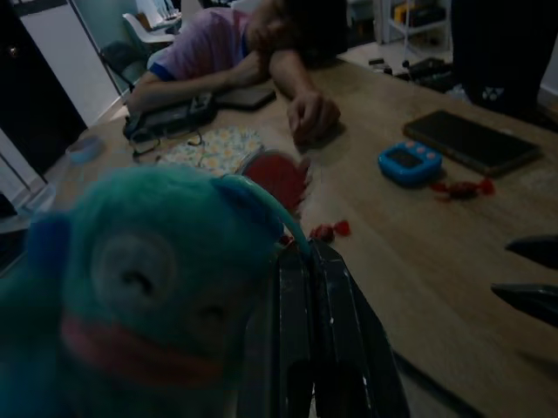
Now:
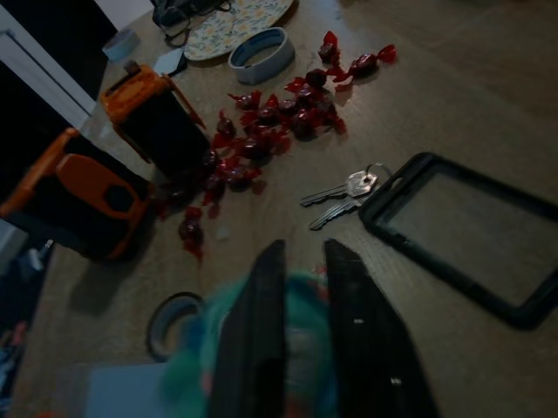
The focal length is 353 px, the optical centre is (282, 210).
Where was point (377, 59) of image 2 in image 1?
[334, 230]
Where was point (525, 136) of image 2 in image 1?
[454, 336]
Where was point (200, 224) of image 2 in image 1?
hidden
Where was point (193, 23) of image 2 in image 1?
[163, 144]
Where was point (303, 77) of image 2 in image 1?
hidden
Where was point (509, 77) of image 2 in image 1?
[439, 274]
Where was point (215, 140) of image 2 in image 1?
hidden
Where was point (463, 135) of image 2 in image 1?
[406, 325]
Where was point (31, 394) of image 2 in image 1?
out of view
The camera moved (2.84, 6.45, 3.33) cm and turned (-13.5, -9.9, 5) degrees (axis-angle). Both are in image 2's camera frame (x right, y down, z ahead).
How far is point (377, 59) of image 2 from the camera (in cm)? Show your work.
In image 1: (334, 230)
Lens distortion: small
Corrected for the turn = (334, 230) rotated by (13.5, 9.9, -5) degrees = (398, 137)
Parallax in y = 137 - 59 = 78 px
Pixels from centre = 137 - 210 = -73 px
Depth = (focal length × move down - pixels from centre × move ahead) / parallax = (353 × 6.45 - (-73) × 3.33) / 78 = (2276.85 - (-243.09)) / 78 = 2519.94 / 78 = 32.3 cm
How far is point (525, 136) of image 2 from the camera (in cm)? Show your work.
In image 1: (454, 336)
Lens distortion: small
Corrected for the turn = (454, 336) rotated by (13.5, 9.9, -5) degrees = (533, 238)
Parallax in y = 238 - 136 = 102 px
Pixels from centre = 238 - 210 = 28 px
Depth = (focal length × move down - pixels from centre × move ahead) / parallax = (353 × 6.45 - 28 × 3.33) / 102 = (2276.85 - 93.24) / 102 = 2183.61 / 102 = 21.4 cm
